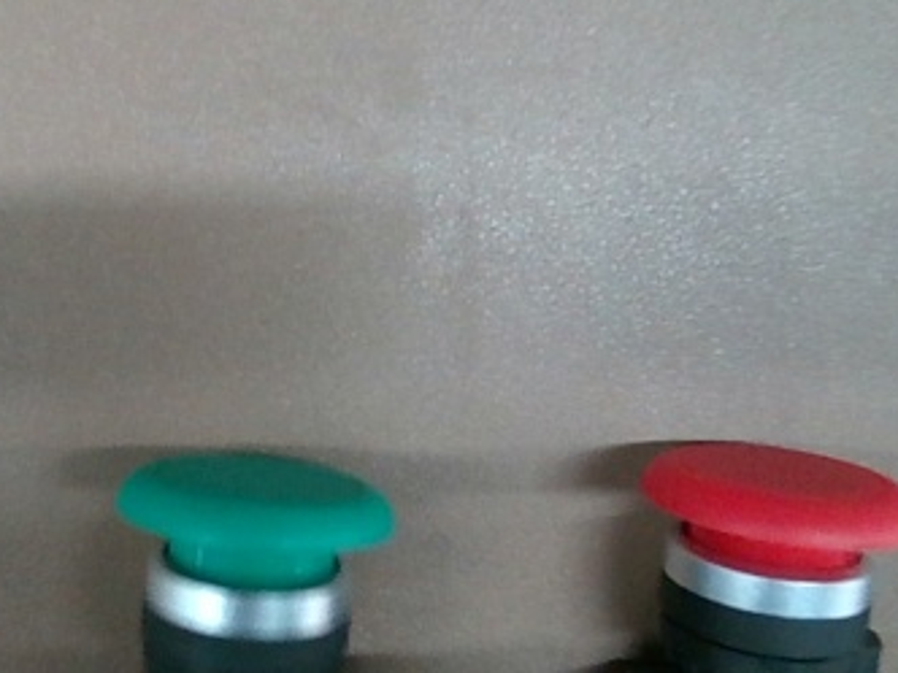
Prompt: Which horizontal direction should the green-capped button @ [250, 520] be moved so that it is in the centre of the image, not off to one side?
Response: right

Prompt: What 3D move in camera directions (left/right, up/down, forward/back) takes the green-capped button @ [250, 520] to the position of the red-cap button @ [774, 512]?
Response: right by 7.2cm, then up by 0.0cm, then forward by 0.5cm

